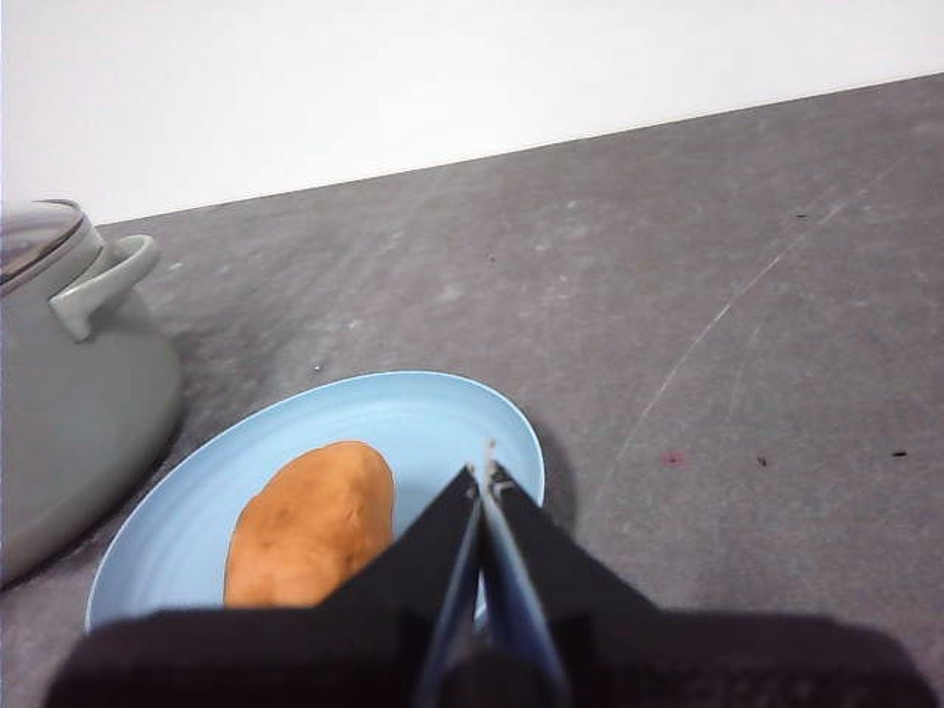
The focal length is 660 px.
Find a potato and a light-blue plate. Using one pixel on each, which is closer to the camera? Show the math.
Potato: pixel (319, 522), depth ≈ 23.9 cm
Light-blue plate: pixel (431, 421), depth ≈ 35.3 cm
Comparison: 23.9 < 35.3
Answer: potato
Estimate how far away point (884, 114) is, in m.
0.587
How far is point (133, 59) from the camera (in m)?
0.781
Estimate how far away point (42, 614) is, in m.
0.311
